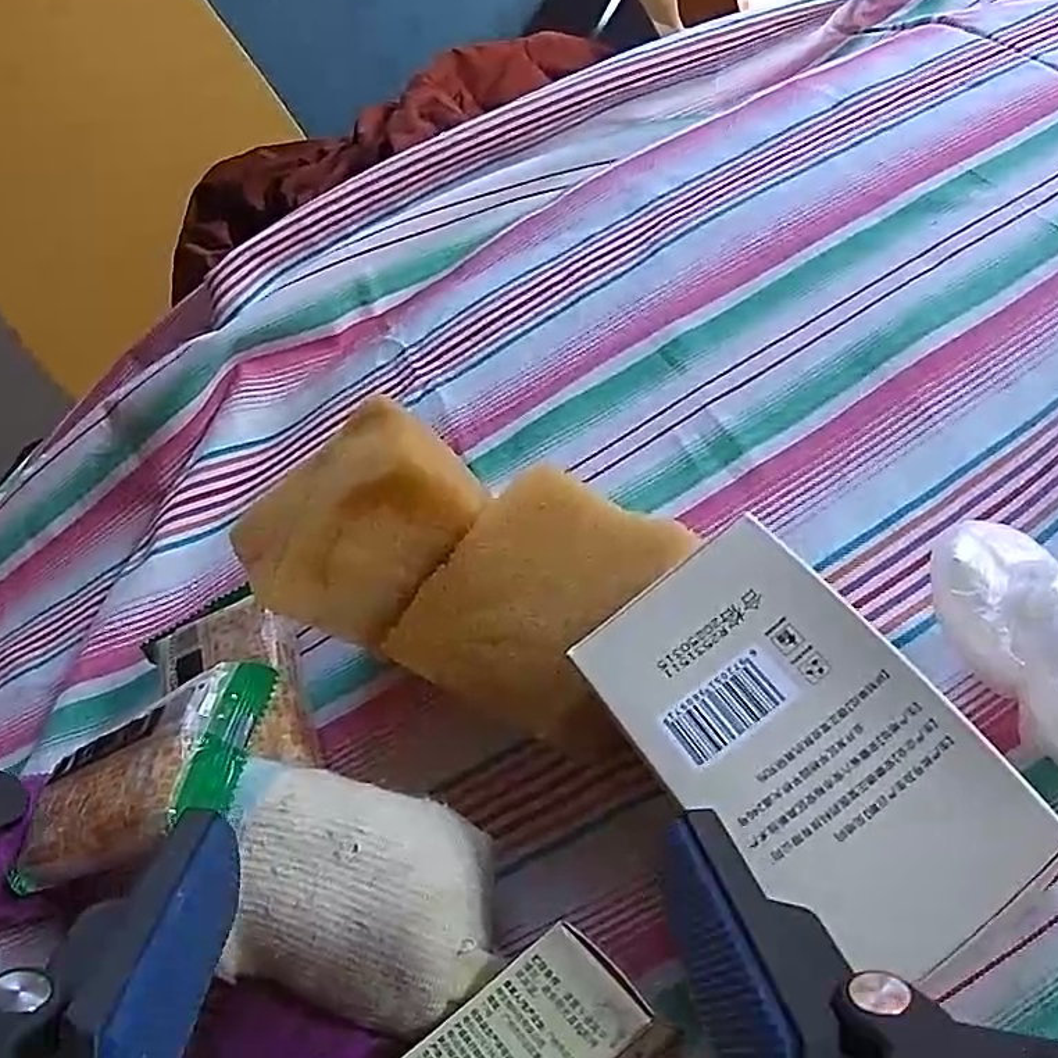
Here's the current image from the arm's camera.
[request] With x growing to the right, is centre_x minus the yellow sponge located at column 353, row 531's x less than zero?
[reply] No
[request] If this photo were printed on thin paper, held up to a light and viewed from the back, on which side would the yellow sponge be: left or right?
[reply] Right
